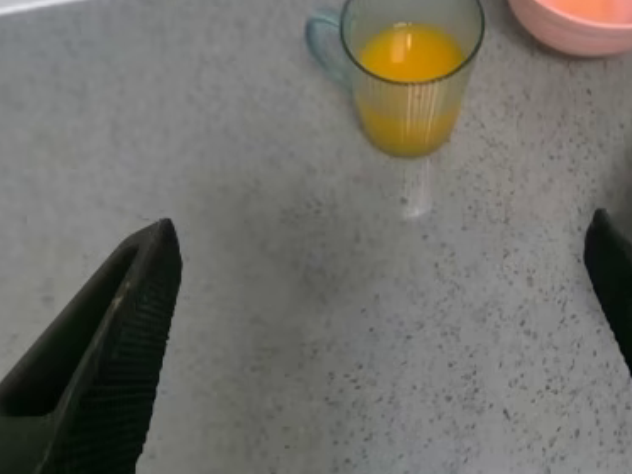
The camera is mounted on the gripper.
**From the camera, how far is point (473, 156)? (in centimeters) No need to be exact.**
40

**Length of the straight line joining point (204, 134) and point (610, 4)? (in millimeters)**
334

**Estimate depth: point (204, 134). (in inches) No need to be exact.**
17

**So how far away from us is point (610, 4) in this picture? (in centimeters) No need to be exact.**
42

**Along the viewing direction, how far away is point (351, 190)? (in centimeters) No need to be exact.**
41

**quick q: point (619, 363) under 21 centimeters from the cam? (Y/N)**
N.

